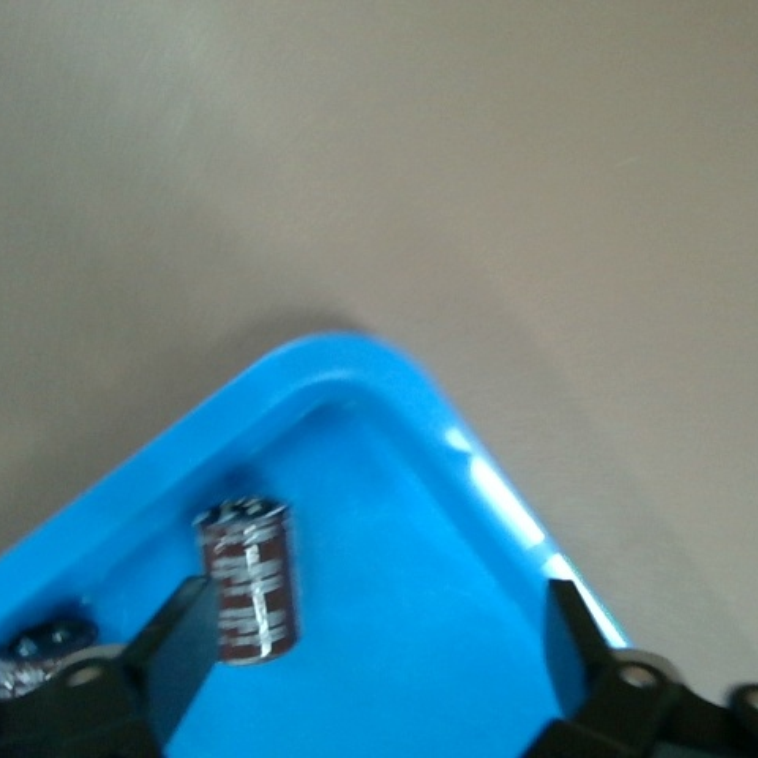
Input: Locate a capacitor with one point.
Output: [250, 577]
